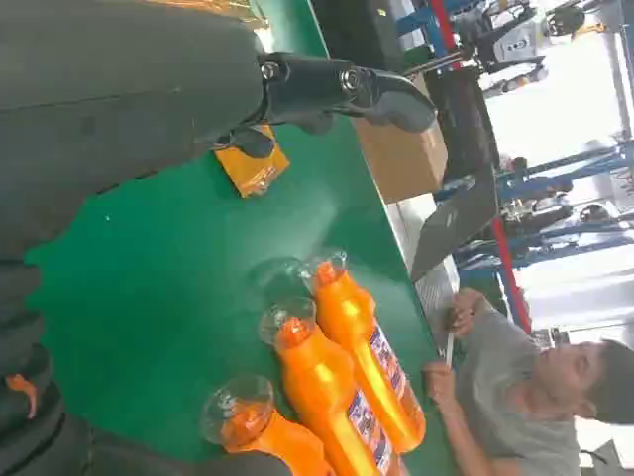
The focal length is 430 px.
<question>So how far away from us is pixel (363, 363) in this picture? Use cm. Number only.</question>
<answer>48.4</answer>
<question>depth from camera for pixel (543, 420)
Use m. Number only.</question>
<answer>0.890</answer>
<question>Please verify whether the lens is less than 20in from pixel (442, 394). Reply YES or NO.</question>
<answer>NO.</answer>
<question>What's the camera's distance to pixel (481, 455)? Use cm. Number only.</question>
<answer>87.2</answer>
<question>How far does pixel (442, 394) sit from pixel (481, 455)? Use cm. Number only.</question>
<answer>17.3</answer>
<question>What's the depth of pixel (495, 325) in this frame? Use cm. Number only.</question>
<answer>107.9</answer>
